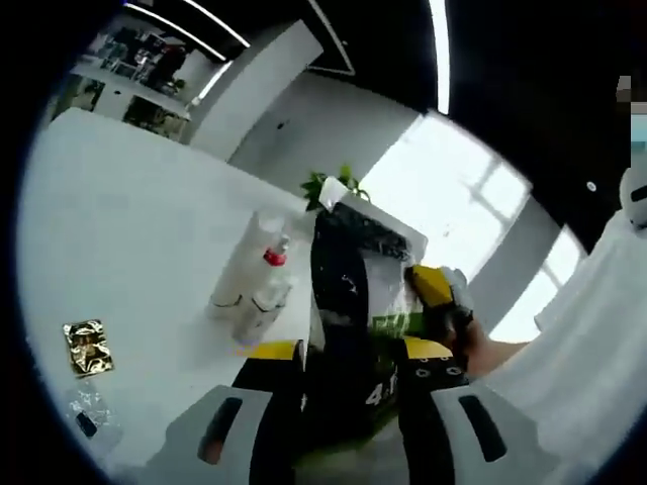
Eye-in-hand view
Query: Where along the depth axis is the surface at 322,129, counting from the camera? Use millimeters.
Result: 2573 mm
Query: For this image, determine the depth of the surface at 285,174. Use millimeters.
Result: 2718 mm
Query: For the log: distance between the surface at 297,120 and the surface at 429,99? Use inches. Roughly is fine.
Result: 74 in
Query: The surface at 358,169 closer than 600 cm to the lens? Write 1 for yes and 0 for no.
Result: 1
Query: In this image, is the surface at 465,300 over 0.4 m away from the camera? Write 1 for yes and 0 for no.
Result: 0
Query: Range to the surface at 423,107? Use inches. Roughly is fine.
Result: 87 in
